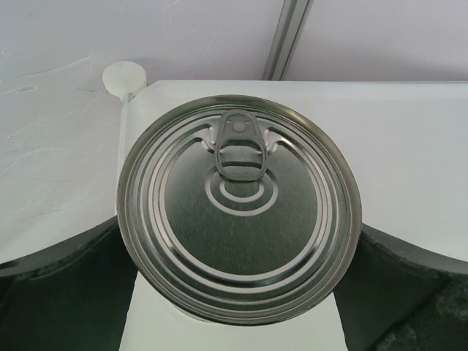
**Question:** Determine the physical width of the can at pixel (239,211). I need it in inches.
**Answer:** A gripper closing on the can at pixel (239,211) needs an opening of about 3.0 inches.

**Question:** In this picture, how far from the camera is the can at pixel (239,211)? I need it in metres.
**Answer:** The range from the camera to the can at pixel (239,211) is 0.090 metres.

